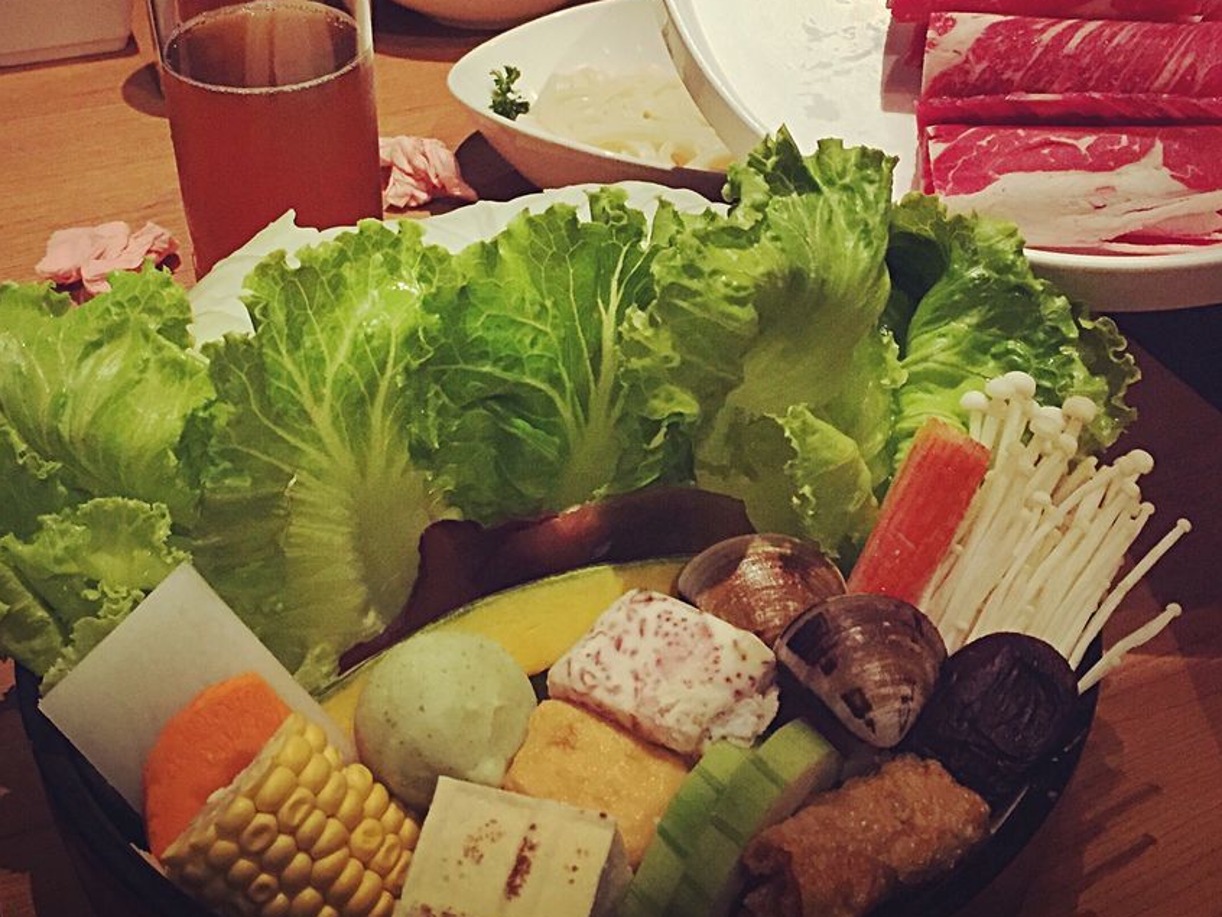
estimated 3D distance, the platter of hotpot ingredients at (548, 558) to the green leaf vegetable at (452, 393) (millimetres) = 45
